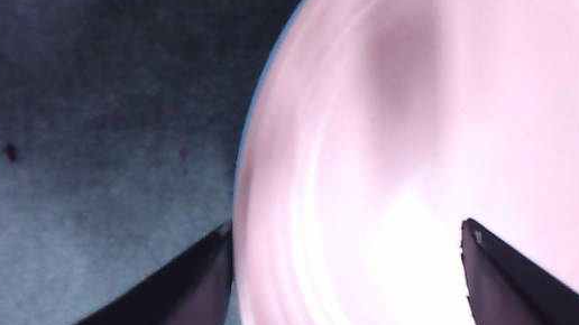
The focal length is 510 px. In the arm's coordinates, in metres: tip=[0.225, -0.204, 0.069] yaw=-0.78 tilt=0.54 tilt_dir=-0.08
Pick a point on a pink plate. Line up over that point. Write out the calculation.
Pink plate: at (487, 103)
Going straight down, the gripper lands at: (308, 211)
Gap right in the image ~ 0.072 m
Gap up in the image ~ 0.031 m
Image right, in the arm's axes = (cos(yaw), sin(yaw)) = (cos(-0.78), sin(-0.78)) = (0.711, -0.703)
Image up, in the arm's axes = (-sin(yaw), cos(yaw)) = (0.703, 0.711)
Move = gap right * image right + gap up * image up = 0.072 * (0.711, -0.703) + 0.031 * (0.703, 0.711) = (0.073, -0.029) m
Target = tip + move = (0.225, -0.204) + (0.073, -0.029) = (0.298, -0.233) m
Length of the move = sqrt(0.073**2 + (-0.029)**2) = 0.079 m
Lined up before the move (within 0.02 m)? 0.079 >= 0.02, so no
